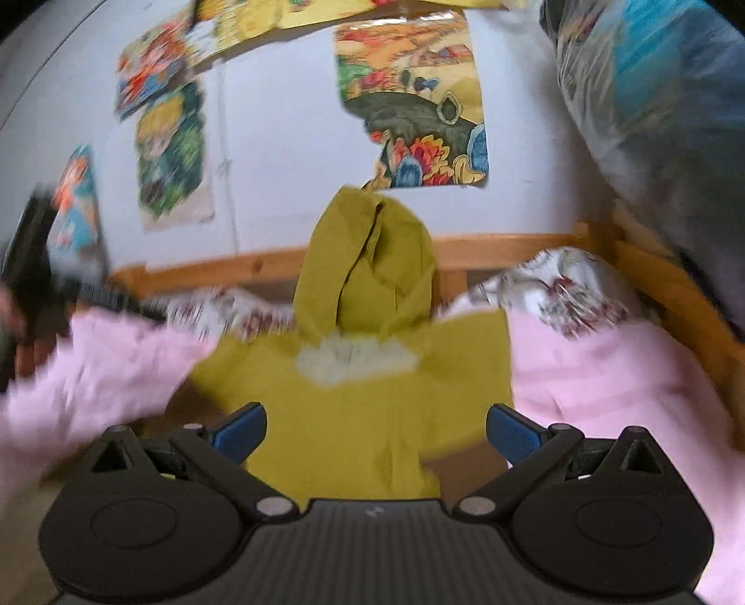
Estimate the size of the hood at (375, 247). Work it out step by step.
Real size ≈ 22.3 cm
Edge pixels: (355, 334), (388, 198)
Apparent size = √((388 - 355)² + (334 - 198)²) = 140 px
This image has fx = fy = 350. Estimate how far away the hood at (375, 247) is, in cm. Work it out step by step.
Distance from the camera = focal length × real size / apparent size = 350 × 22.3 / 140 = 55.8 cm
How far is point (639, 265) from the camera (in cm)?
37.9
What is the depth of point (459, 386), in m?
0.360
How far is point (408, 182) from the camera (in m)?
0.595
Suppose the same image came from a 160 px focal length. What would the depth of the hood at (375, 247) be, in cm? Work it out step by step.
Distance from the camera = focal length × real size / apparent size = 160 × 22.3 / 140 = 25.5 cm
